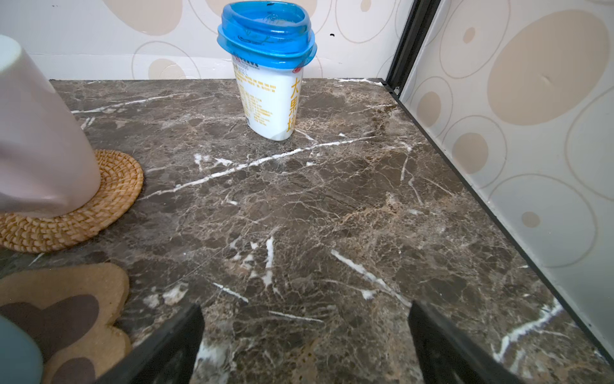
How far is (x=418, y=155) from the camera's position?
27.9 cm

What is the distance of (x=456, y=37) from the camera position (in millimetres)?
331

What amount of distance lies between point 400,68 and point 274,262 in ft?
1.382

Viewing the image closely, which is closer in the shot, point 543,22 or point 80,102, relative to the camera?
point 543,22

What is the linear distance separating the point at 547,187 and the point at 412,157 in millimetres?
145

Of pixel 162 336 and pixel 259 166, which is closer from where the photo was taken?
pixel 162 336

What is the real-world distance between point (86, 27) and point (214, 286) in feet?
1.344

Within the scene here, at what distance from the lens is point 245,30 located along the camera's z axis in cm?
18.8

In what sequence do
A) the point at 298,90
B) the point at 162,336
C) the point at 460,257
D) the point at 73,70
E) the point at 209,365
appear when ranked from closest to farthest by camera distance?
1. the point at 162,336
2. the point at 209,365
3. the point at 460,257
4. the point at 298,90
5. the point at 73,70

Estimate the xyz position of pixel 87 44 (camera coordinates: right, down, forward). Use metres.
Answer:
(-0.329, -0.205, 0.323)

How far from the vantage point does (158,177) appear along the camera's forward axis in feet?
0.719

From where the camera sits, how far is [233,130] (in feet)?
0.902

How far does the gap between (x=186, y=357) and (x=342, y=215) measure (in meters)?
0.157

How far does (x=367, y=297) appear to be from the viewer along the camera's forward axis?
168 millimetres

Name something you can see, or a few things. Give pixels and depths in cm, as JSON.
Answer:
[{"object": "coiled orange rattan round", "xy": [113, 186], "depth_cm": 20.1}, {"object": "brown paw-shaped mat", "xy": [66, 299], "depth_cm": 14.4}]

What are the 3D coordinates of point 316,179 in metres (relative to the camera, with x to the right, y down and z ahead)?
(0.012, -0.012, 0.237)

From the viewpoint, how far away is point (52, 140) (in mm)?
148

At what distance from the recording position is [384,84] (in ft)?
1.345
